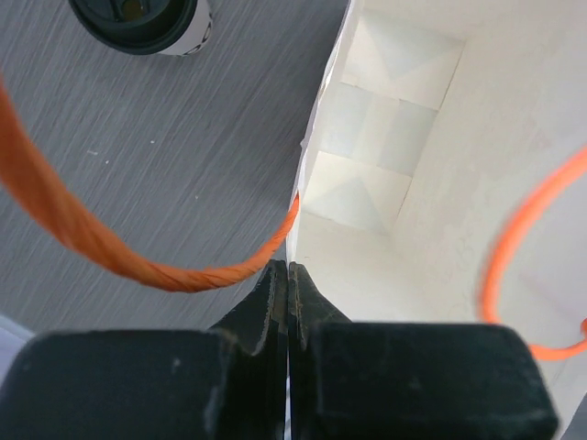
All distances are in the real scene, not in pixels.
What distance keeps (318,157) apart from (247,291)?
0.177 meters

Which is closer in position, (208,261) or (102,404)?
(102,404)

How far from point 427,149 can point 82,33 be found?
35.5cm

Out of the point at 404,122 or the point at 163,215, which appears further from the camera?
the point at 163,215

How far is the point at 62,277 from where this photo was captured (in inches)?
16.63

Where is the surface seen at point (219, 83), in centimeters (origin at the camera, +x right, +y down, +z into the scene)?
(-7.4, -13.8, 35.7)

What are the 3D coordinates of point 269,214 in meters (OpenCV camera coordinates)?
(-0.027, -0.009, 0.394)

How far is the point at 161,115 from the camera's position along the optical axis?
1.204 feet

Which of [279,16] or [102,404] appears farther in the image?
[279,16]

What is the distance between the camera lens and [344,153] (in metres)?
0.362

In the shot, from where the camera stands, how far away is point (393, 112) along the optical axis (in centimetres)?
34.8

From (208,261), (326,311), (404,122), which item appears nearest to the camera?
(326,311)

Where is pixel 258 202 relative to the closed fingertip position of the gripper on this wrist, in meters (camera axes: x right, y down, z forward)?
(-0.036, -0.040, 0.242)

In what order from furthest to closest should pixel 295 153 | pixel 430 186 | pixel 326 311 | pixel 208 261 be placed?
pixel 208 261
pixel 295 153
pixel 430 186
pixel 326 311

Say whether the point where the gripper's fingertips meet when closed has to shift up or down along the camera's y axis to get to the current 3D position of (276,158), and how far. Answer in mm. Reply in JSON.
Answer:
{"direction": "up", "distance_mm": 85}

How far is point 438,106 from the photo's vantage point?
0.343m

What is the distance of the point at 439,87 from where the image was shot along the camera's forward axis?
338 mm

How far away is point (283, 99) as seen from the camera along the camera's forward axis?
0.360m

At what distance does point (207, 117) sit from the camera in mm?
367

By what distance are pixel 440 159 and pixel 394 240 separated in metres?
0.093

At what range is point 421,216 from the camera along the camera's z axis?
0.326m

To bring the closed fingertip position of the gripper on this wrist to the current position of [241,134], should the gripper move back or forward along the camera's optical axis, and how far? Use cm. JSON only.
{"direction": "forward", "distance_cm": 22.2}

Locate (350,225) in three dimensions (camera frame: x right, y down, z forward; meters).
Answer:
(0.060, 0.003, 0.383)

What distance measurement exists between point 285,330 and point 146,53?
0.247 m

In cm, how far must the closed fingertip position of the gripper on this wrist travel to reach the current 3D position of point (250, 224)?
25.3

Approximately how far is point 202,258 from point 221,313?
7.3cm

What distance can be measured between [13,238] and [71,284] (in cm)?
8.1
